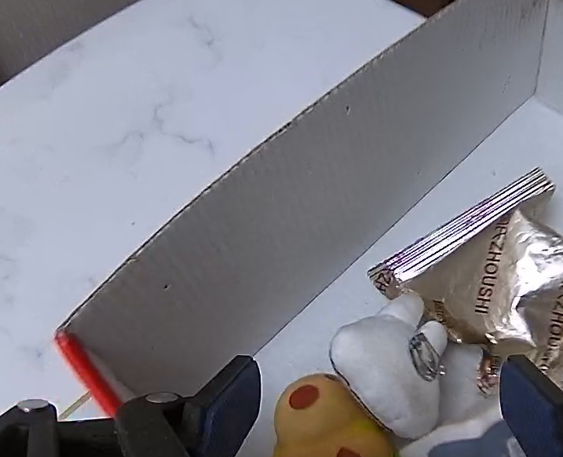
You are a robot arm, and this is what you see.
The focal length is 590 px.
**Question:** How far does the crumpled silver foil packet located at (498, 286) lie from the point of view of this shot?
**Answer:** 22.8 centimetres

**Question:** How much is the distance from the spot at pixel (435, 63) to the spot at pixel (326, 113)?
**Answer:** 6.3 centimetres

